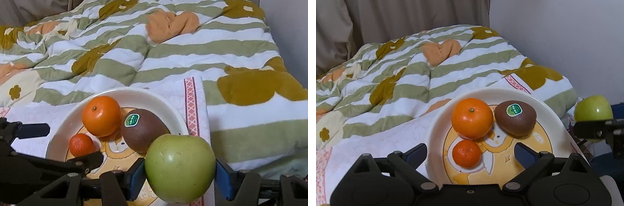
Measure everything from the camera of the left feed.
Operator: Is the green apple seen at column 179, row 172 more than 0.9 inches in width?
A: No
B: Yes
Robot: B: Yes
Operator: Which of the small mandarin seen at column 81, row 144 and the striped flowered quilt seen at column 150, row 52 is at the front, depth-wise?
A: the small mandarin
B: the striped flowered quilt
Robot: A: the small mandarin
